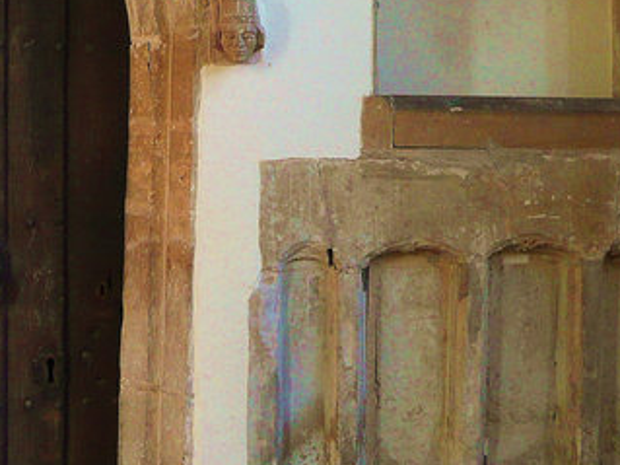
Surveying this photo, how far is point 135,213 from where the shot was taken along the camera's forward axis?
8.43 ft

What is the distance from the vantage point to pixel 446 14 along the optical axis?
111 inches

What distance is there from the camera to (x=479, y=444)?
104 inches

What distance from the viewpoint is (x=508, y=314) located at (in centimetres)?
269

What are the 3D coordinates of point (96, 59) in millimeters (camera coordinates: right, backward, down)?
(-562, -2705, -454)

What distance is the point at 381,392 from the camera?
104 inches

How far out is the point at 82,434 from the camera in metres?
2.75

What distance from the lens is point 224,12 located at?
237 centimetres

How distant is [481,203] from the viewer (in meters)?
2.58

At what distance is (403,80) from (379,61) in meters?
0.08

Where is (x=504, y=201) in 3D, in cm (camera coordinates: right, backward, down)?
(47, -260, -8)

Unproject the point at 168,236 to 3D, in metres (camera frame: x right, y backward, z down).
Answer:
(-0.34, -2.50, 0.01)

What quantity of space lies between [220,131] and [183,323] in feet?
1.51

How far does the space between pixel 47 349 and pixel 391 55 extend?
46.7 inches

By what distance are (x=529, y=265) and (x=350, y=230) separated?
0.48m

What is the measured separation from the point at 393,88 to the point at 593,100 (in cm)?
50

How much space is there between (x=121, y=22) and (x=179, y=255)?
68 cm

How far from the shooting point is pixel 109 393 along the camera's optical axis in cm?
275
